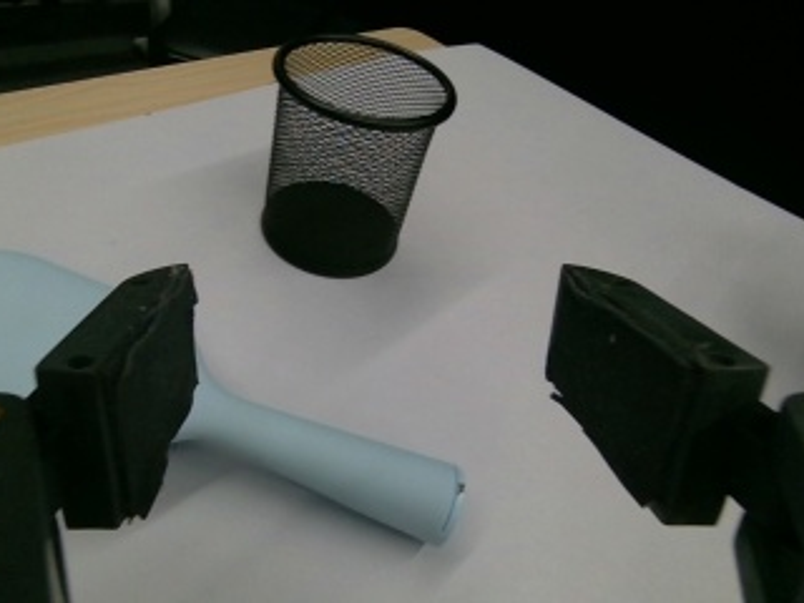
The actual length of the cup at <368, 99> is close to 12.8 cm.
